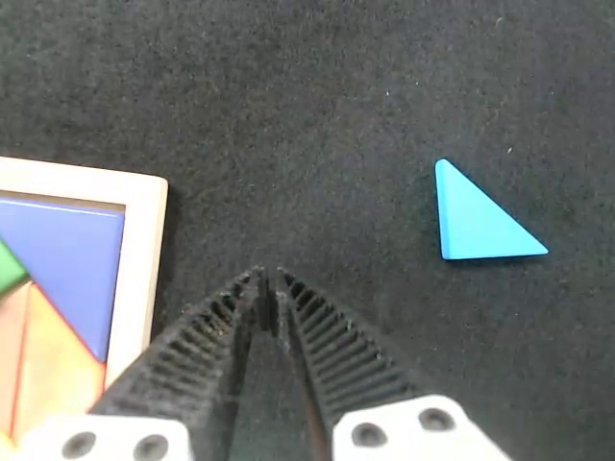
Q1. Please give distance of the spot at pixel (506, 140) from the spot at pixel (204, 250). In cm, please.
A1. It's about 11.5 cm.

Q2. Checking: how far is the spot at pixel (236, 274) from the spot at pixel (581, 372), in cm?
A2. About 12.8 cm.

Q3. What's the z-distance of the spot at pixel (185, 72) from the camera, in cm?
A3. I'd say 15.3 cm.

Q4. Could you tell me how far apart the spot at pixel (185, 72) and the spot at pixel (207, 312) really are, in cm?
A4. Around 9.0 cm, point to point.

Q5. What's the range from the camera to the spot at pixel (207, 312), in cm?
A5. I'd say 10.6 cm.

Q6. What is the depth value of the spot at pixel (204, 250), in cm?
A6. Its depth is about 15.0 cm.

